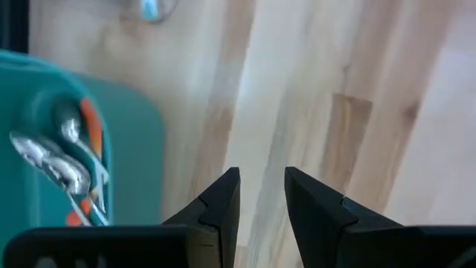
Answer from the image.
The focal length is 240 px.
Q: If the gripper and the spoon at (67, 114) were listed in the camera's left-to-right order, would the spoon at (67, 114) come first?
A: Yes.
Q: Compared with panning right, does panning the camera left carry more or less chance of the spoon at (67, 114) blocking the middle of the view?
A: More.
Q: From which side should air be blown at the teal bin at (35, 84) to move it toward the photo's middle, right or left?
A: Left.
